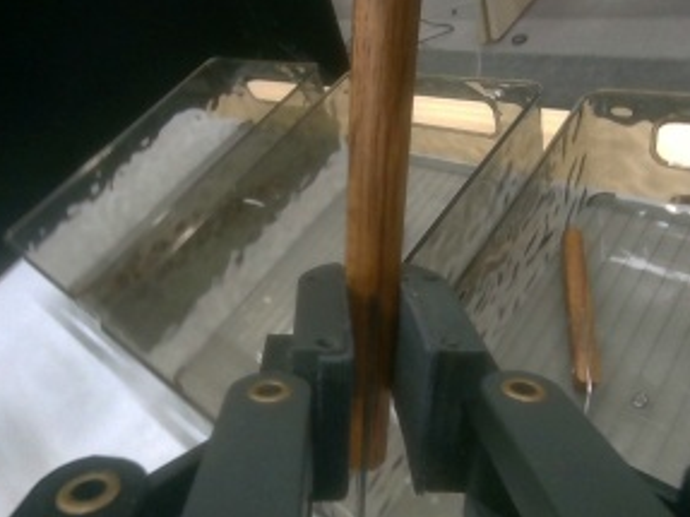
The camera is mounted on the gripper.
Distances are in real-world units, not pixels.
Between the point at 595,321 and the point at 450,138, how far is it? No need to be exact.
7 inches

Between the point at 68,419 and the point at 373,15, how far is it? No need to be exact.
15 inches

Between the point at 491,325 and the point at 287,150, how far is it? No need to be exact.
8 inches

More than 6 inches between the camera and the point at 595,321?
Yes

How far does the point at 164,169 lie from the point of view of this shot? No need to be exact.
20 inches

Can you see whether the point at 491,325 or the point at 68,419 is farther from the camera?
The point at 68,419

At what distance from the camera does the point at 450,138 appear? No need to be exact.
16 inches

